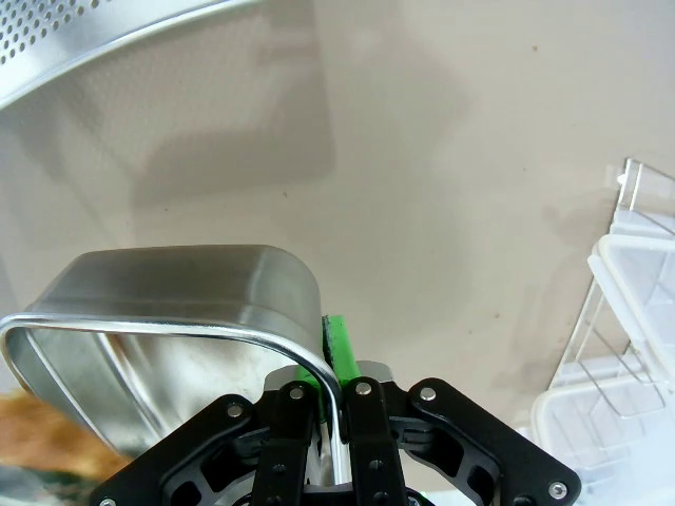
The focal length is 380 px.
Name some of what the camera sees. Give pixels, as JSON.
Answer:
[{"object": "tin", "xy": [170, 306]}]

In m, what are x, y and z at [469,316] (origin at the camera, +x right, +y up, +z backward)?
(0.099, -0.045, -0.285)

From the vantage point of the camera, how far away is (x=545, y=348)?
302 millimetres

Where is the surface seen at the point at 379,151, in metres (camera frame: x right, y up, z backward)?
(0.023, 0.067, -0.231)

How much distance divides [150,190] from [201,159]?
0.046 metres

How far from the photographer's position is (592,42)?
0.195 m

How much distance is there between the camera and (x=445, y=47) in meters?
0.203

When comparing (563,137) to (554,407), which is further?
(554,407)

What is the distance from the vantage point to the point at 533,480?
0.069m

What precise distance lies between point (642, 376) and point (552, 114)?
1.009 ft

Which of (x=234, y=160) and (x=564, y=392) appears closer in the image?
(x=234, y=160)

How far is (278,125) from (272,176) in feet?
0.107

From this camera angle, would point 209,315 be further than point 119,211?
No

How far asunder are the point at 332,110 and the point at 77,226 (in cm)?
21.5

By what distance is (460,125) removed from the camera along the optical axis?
0.224m

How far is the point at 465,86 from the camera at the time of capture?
0.213 meters

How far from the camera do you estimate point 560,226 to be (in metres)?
0.253

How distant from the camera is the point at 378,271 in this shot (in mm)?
267
